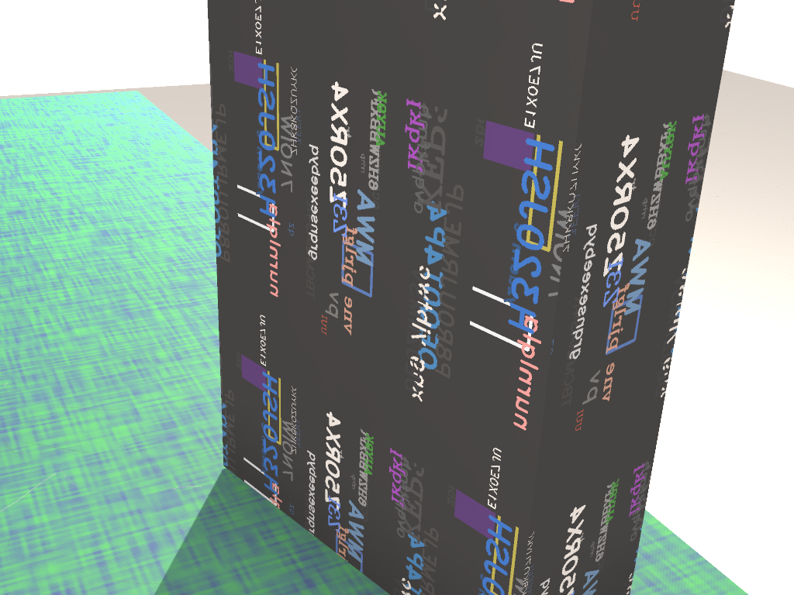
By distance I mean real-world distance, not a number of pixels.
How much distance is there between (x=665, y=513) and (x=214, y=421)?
1.46 m

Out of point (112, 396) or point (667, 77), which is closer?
point (667, 77)

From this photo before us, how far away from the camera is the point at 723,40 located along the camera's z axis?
25.0cm

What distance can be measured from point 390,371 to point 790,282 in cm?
269.8

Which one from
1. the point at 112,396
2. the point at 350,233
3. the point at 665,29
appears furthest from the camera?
the point at 112,396

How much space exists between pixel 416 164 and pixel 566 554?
121mm

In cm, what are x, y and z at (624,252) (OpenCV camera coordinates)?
(5.8, -1.1, 25.1)

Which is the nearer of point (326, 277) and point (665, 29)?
point (665, 29)

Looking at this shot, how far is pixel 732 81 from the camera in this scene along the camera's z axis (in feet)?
17.91

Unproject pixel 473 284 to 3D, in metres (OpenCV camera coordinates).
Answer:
(0.020, -0.003, 0.256)

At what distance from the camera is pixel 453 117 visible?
246mm

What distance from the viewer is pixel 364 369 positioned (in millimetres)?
301

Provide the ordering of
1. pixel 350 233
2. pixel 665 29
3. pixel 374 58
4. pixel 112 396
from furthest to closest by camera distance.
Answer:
pixel 112 396 > pixel 350 233 > pixel 374 58 > pixel 665 29

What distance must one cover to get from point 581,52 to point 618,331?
0.08 metres

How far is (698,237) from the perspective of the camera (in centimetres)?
306.2

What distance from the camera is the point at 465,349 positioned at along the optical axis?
0.869ft

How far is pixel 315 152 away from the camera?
0.958 ft

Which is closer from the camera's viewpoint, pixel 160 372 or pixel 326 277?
pixel 326 277

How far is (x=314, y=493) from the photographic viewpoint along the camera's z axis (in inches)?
13.41

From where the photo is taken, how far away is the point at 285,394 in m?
0.34

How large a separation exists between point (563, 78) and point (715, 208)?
330.8cm

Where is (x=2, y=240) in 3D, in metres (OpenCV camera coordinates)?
(-0.242, -0.035, 0.598)

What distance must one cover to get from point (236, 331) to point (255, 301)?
0.02 m
